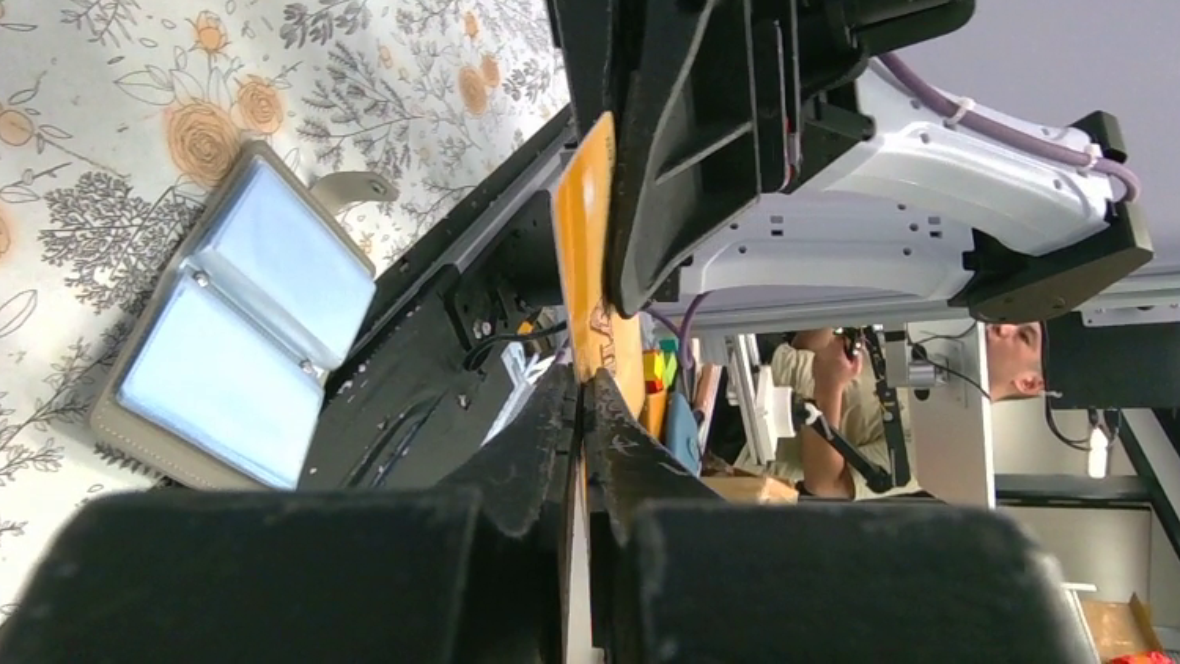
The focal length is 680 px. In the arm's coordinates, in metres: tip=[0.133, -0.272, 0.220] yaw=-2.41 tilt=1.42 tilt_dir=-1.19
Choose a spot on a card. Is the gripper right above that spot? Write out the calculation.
Card: at (584, 247)
Going straight down, the gripper lands at: (11, 424)
Offset right in the picture ~ -0.015 m (measured in the arm's xy plane; from this camera angle, the point appears right of the landing spot)
Offset up in the picture ~ 0.023 m
Picture right, in the arm's axes = (cos(yaw), sin(yaw)) = (cos(-2.41), sin(-2.41)) = (-0.744, -0.668)
Picture up, in the arm's axes = (-sin(yaw), cos(yaw)) = (0.668, -0.744)
Move = offset right * picture right + offset up * picture up = -0.015 * (-0.744, -0.668) + 0.023 * (0.668, -0.744) = (0.027, -0.007) m
Goal = tip + move = (0.133, -0.272) + (0.027, -0.007) = (0.160, -0.279) m
Length of the move = sqrt(0.027**2 + (-0.007)**2) = 0.028 m
Lined up (within 0.02 m)? 0.028 >= 0.02, so no
